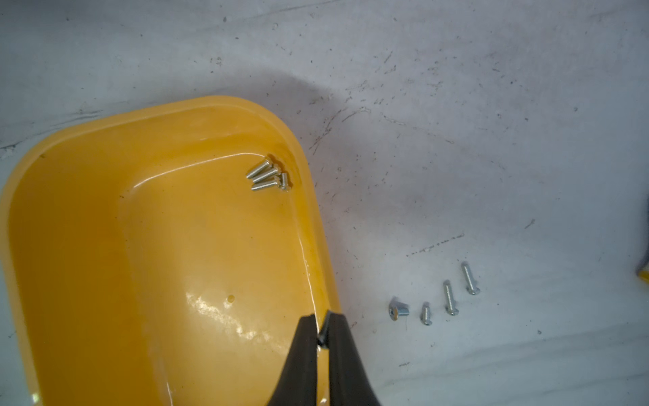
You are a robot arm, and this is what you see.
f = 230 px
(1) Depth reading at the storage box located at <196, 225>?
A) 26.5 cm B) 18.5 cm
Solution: B)
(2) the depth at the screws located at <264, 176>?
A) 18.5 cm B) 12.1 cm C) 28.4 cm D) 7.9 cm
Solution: A)
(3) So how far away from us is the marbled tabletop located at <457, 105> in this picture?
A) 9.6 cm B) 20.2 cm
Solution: B)
